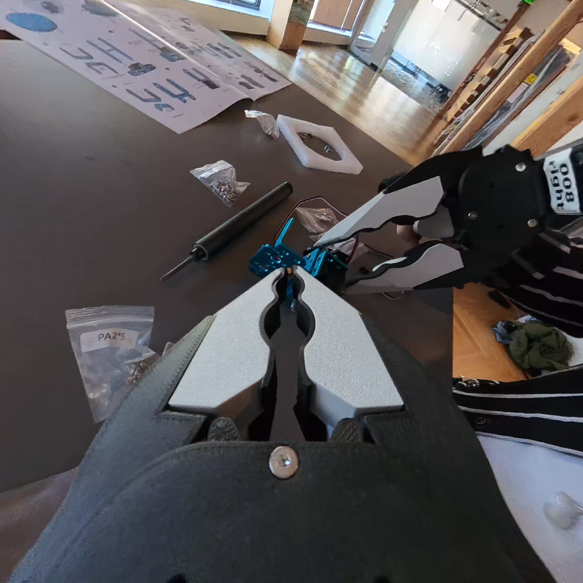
(1) Next: the surface at (520, 312) or the surface at (102, 529), which is closer to the camera?
(A) the surface at (102, 529)
(B) the surface at (520, 312)
Solution: (A)
(2) Next: the surface at (540, 191) or the surface at (386, 244), which is closer to the camera?
(A) the surface at (540, 191)
(B) the surface at (386, 244)
Solution: (A)
(3) Next: the surface at (553, 305) or the surface at (14, 460), which is closer to the camera?
(A) the surface at (14, 460)
(B) the surface at (553, 305)
Solution: (A)
(4) For this image, determine the depth of the surface at (74, 25).
(A) 3.8 inches
(B) 6.8 inches
(C) 12.4 inches
Solution: (C)
(5) In the actual world, the surface at (553, 305) is how far from the surface at (102, 529)?
(A) 7.6 inches
(B) 24.0 inches
(C) 16.4 inches
(D) 11.2 inches
Solution: (C)
